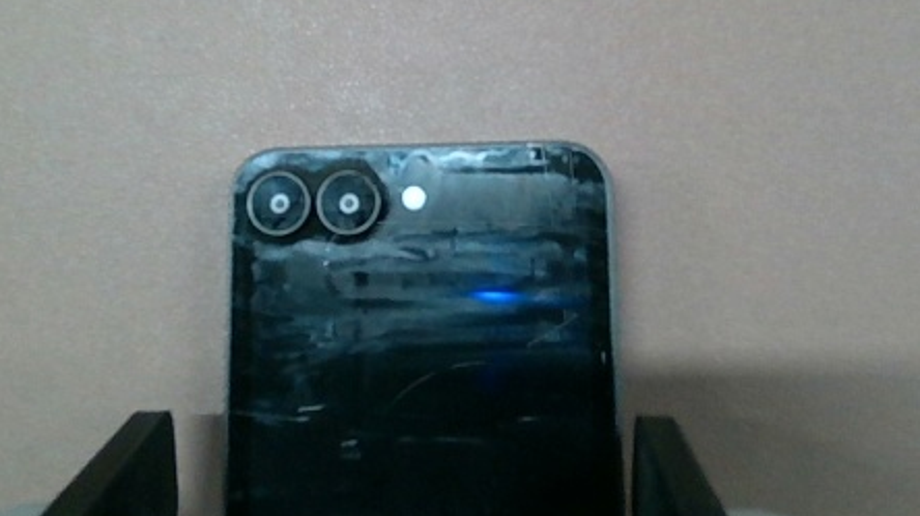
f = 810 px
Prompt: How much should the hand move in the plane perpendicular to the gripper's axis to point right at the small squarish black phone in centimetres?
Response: 0 to the right and 1 up

